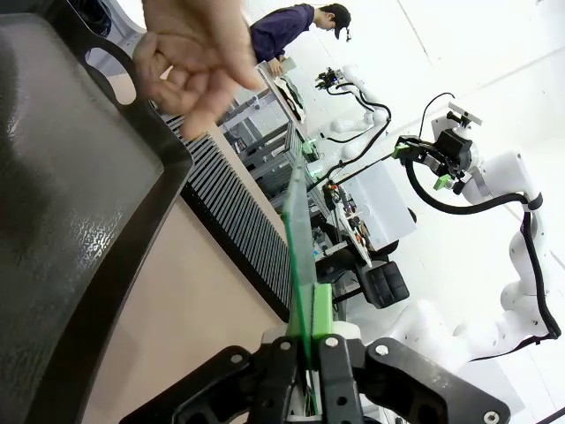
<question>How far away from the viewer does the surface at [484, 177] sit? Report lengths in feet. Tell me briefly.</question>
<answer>Around 1.9 ft.</answer>
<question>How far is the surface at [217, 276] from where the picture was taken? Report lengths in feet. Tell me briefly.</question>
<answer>About 1.5 ft.</answer>
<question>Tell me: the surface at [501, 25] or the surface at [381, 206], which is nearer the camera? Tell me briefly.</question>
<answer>The surface at [381, 206], I think.</answer>
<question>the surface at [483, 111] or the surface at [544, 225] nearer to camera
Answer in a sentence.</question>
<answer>The surface at [544, 225] is closer to the camera.</answer>
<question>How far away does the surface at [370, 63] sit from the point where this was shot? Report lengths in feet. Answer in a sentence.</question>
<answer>I'd estimate 11.5 ft.</answer>
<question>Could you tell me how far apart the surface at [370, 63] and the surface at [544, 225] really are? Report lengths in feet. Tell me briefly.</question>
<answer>Looks like 11.5 ft.</answer>
